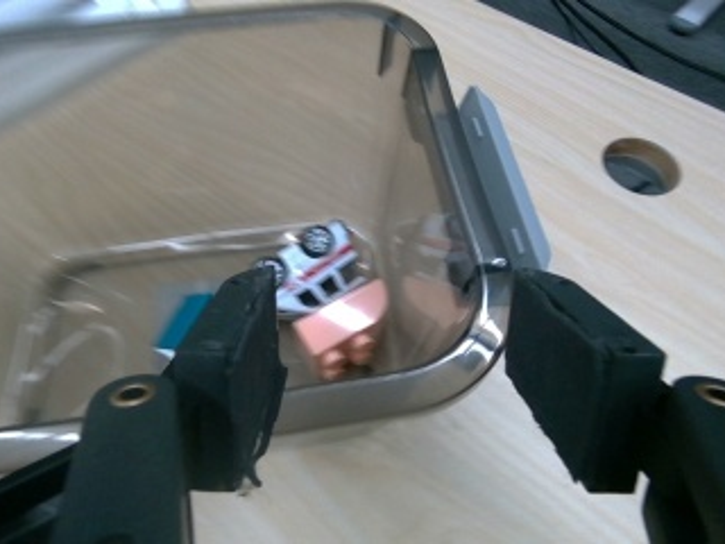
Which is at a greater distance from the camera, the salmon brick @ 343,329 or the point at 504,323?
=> The salmon brick @ 343,329, by depth.
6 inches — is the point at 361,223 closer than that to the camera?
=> no
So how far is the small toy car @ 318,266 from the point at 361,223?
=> Approximately 2.3 inches.
